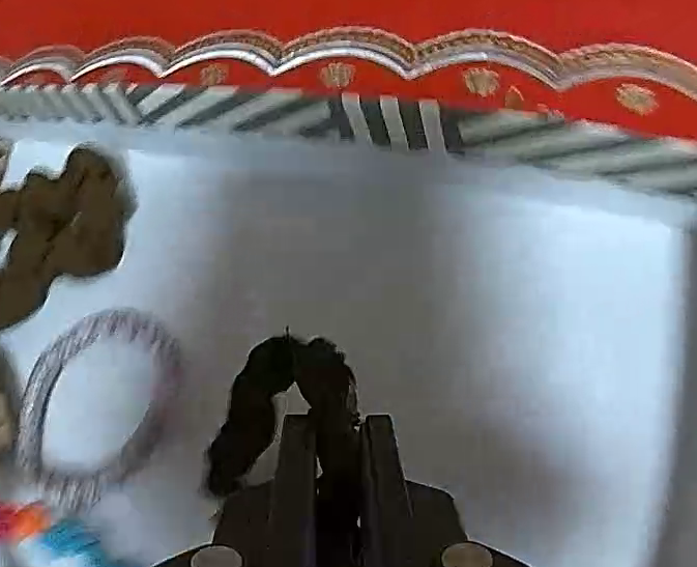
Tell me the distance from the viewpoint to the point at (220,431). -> Roughly 16.4 centimeters from the viewpoint.
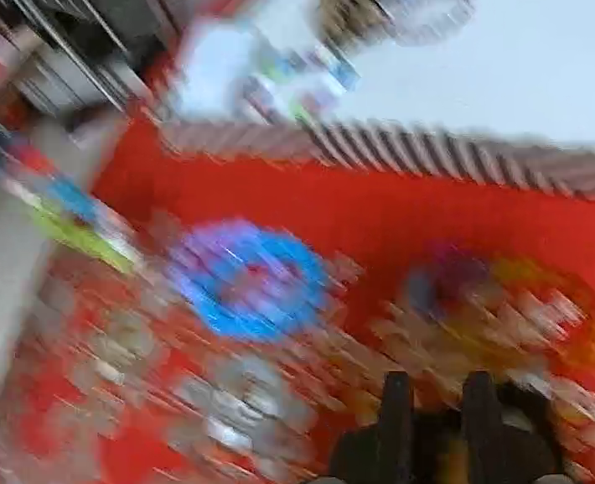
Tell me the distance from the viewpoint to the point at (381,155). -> Roughly 25.1 centimeters from the viewpoint.
